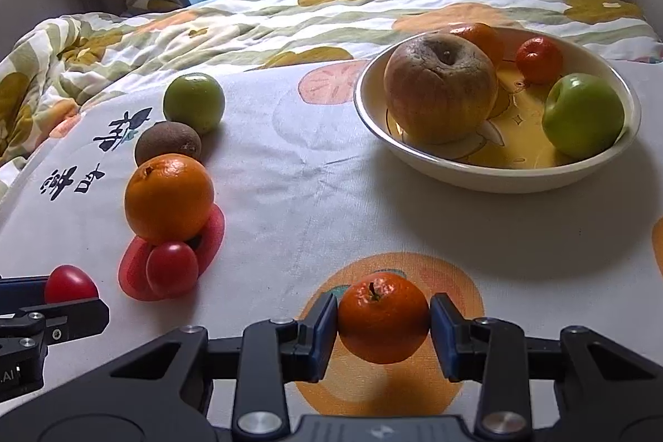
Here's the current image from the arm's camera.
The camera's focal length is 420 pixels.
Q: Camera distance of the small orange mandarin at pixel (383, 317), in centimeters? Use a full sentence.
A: Measured from the camera, the small orange mandarin at pixel (383, 317) is 12.9 centimeters away.
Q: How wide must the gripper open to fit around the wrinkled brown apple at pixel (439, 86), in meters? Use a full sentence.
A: The wrinkled brown apple at pixel (439, 86) is approximately 0.070 meters in width.
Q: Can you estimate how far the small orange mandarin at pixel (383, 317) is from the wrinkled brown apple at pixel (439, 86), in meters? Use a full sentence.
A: Going straight from the wrinkled brown apple at pixel (439, 86) to the small orange mandarin at pixel (383, 317) covers 0.146 meters.
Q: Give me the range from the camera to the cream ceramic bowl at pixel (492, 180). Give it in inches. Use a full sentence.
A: From the lens, the cream ceramic bowl at pixel (492, 180) is about 8.3 inches away.
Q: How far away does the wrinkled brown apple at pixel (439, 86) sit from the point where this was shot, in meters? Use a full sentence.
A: The distance between the lens and the wrinkled brown apple at pixel (439, 86) is 0.228 meters.
